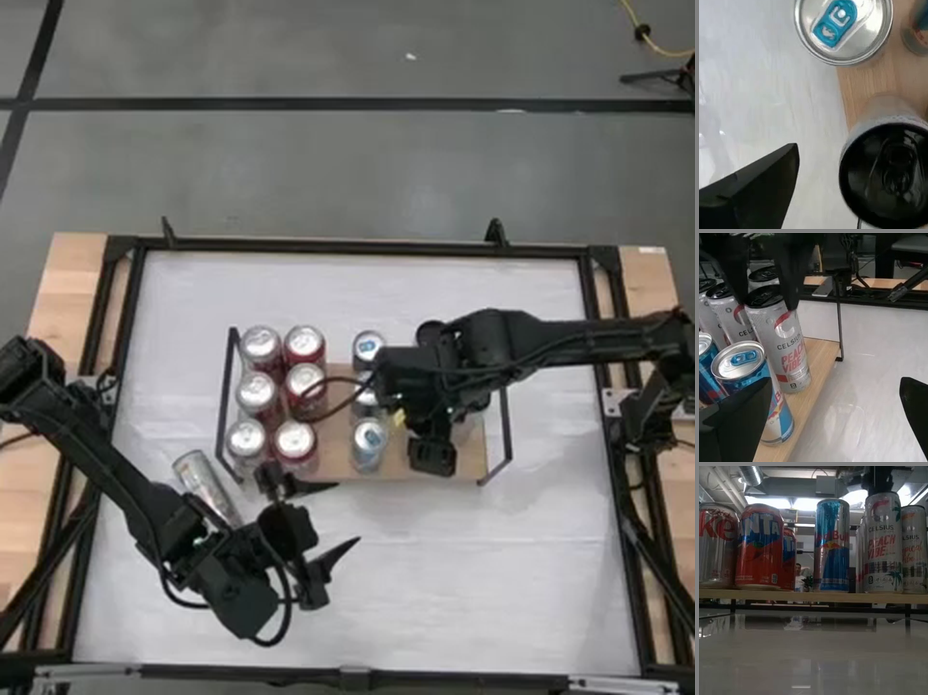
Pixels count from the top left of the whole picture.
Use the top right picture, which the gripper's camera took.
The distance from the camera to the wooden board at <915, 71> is 227 millimeters.
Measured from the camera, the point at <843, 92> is 252 millimeters away.
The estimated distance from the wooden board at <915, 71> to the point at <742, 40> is 220 millimeters.
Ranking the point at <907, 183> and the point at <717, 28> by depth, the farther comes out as the point at <717, 28>.
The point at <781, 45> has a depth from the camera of 306 millimeters.
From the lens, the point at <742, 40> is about 318 millimeters away.
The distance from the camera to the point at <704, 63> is 338 millimeters.
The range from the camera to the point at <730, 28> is 320 millimeters.
